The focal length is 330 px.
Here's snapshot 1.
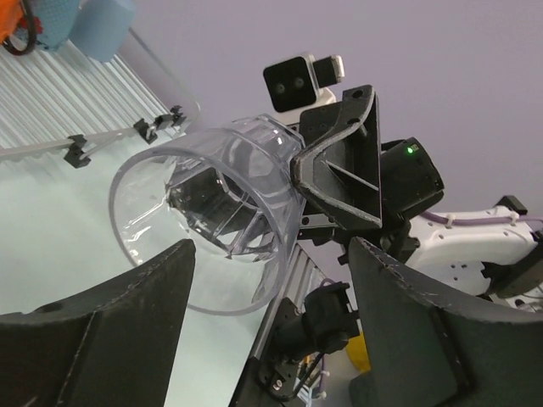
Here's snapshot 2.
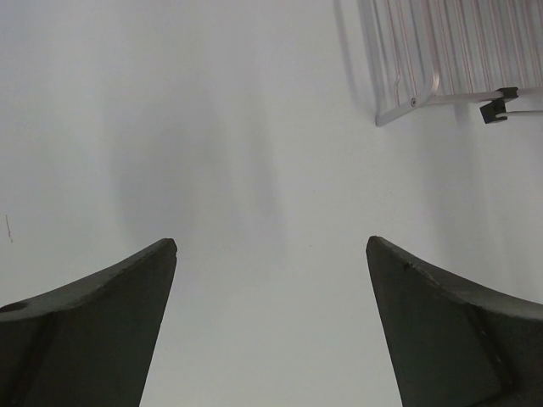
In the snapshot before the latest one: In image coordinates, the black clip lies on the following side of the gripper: left.
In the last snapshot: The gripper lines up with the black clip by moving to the right.
